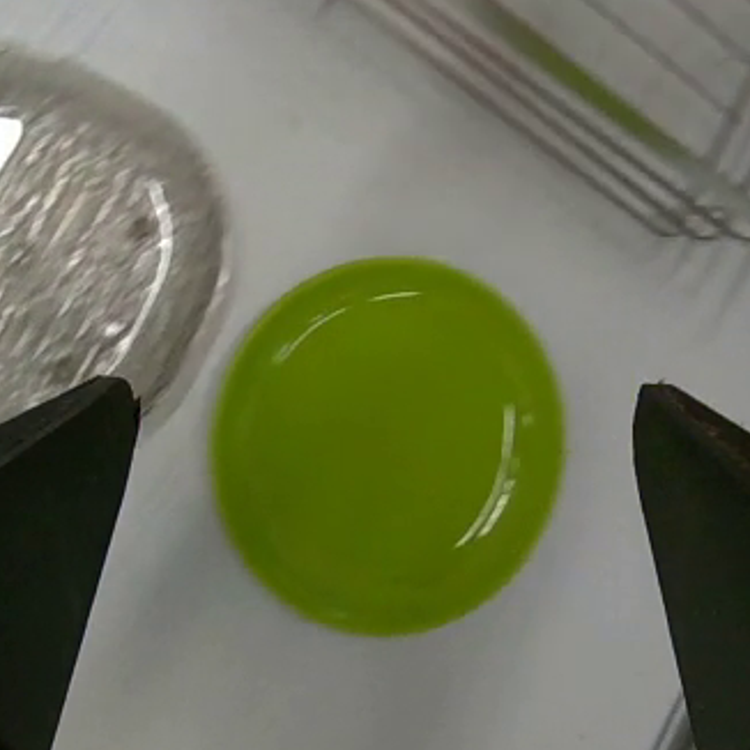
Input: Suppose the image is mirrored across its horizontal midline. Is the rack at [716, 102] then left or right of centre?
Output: Right
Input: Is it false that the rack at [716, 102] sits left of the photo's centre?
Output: Yes
